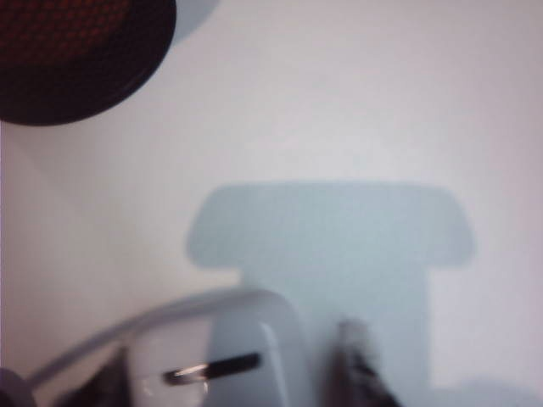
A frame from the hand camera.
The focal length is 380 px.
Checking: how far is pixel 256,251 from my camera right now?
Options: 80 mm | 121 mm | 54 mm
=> 121 mm
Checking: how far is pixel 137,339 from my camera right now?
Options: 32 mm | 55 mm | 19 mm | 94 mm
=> 94 mm
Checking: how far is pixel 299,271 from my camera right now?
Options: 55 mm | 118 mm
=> 118 mm
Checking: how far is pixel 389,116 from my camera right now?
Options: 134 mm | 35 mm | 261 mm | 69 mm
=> 134 mm
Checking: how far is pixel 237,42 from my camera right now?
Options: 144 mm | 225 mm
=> 144 mm
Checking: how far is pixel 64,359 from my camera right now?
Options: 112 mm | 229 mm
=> 112 mm
